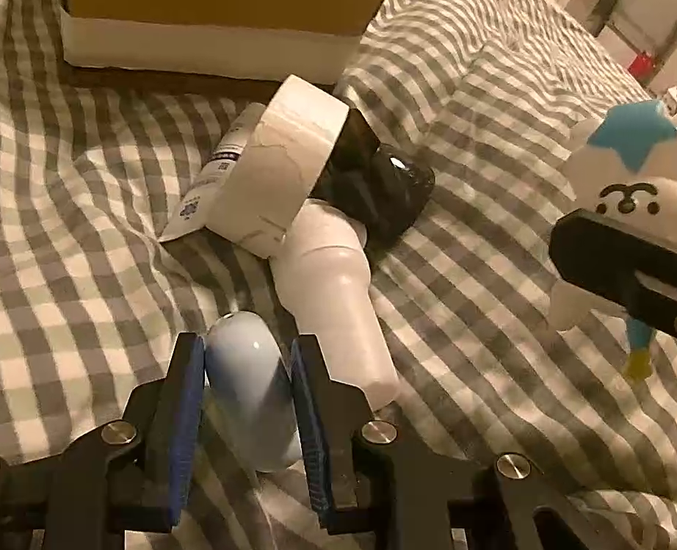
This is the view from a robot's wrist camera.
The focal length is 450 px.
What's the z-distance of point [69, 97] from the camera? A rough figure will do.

22 centimetres.

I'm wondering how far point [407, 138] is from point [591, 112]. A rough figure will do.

13 centimetres.

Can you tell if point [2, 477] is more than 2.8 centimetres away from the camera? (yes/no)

Yes.

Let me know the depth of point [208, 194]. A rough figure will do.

21 centimetres.

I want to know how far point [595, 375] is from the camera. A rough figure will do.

17 centimetres.

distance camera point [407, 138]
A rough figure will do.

28 centimetres.

